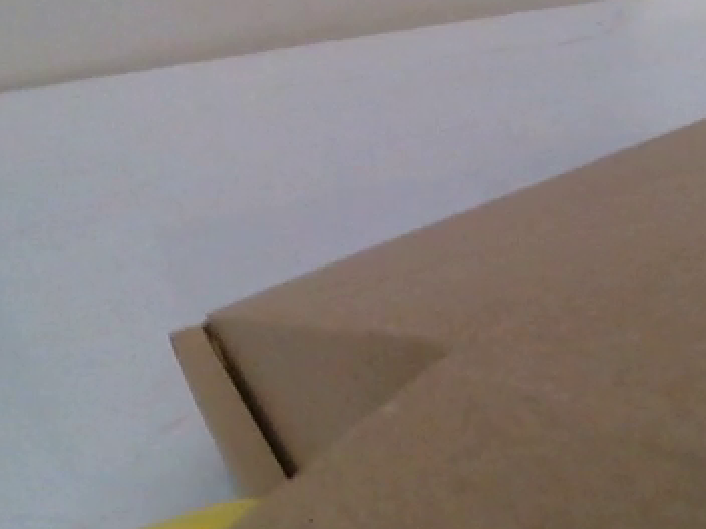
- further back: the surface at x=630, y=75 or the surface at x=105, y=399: The surface at x=630, y=75.
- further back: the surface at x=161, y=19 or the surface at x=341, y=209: The surface at x=161, y=19.
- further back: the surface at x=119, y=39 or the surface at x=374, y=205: The surface at x=119, y=39.
